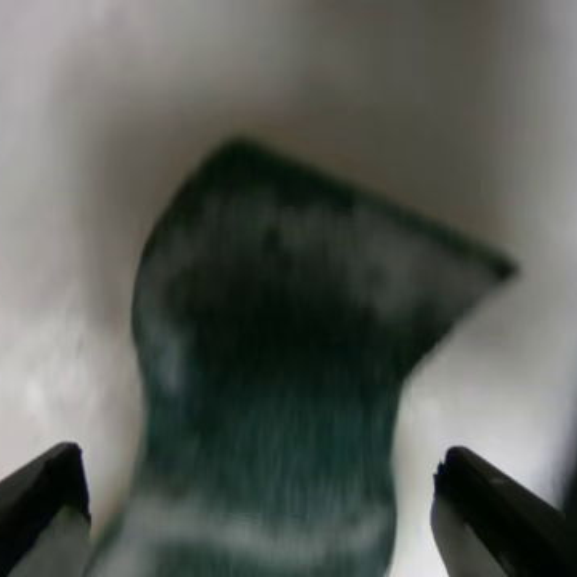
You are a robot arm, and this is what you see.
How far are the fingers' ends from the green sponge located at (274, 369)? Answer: Looks like 2.4 cm.
